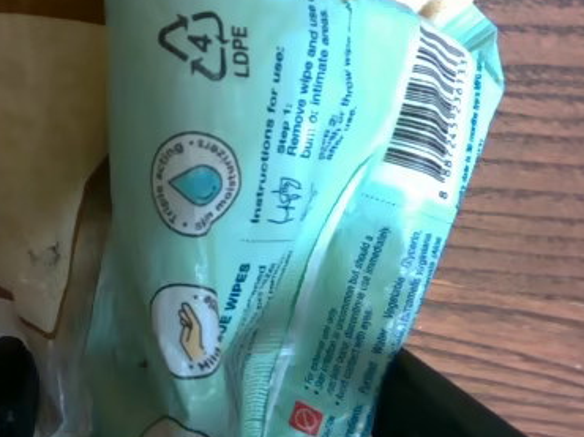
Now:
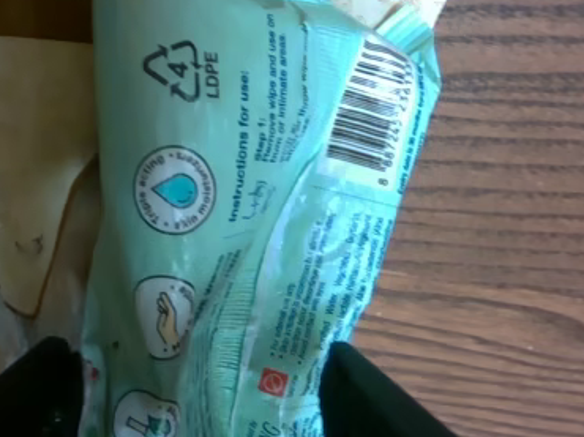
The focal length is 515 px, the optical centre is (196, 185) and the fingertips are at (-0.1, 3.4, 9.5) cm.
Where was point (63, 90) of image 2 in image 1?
[77, 76]
